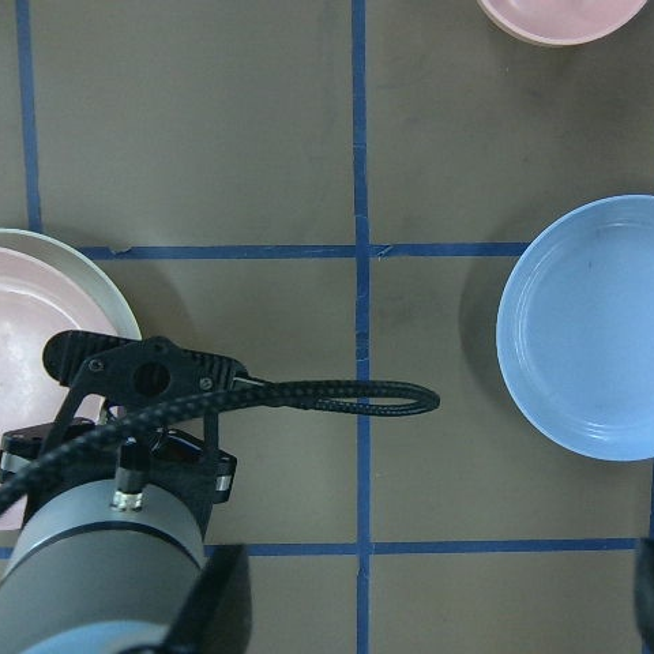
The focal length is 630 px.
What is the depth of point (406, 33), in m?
0.467
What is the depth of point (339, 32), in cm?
46.6
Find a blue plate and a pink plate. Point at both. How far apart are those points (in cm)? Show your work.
Blue plate: pixel (631, 314), depth ≈ 49.1 cm
Pink plate: pixel (14, 300), depth ≈ 47.9 cm
Offset in the image plane ≈ 47.2 cm
Depth offset = 49.1 - 47.9 = 1.2 cm
Total distance = √(offset in the image plane² + depth offset²) = √(47.2² + 1.2²) = 47.2 cm
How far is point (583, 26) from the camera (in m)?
0.443
